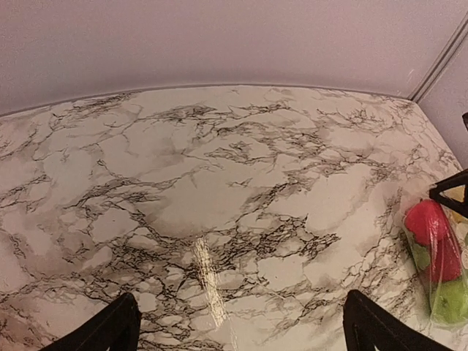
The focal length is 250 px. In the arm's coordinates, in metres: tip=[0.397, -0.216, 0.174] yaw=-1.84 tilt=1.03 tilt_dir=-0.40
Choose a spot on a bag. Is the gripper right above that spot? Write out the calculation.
Bag: pixel (439, 263)
Where the gripper would land: (208, 319)
Gap right in the image ≈ 0.307 m
Gap up in the image ≈ 0.034 m
Image right, in the arm's axes = (cos(yaw), sin(yaw)) = (cos(-1.84), sin(-1.84)) = (-0.266, -0.964)
Image up, in the arm's axes = (-sin(yaw), cos(yaw)) = (0.964, -0.266)
Move = gap right × image right + gap up × image up = 0.307 × (-0.266, -0.964) + 0.034 × (0.964, -0.266) = (-0.049, -0.305) m
New position = tip + move = (0.397, -0.216) + (-0.049, -0.305) = (0.348, -0.521) m
Distance to move = √((-0.049)² + (-0.305)²) = 0.309 m
Lined up (within 0.02 m)? 0.309 ≥ 0.02, so no
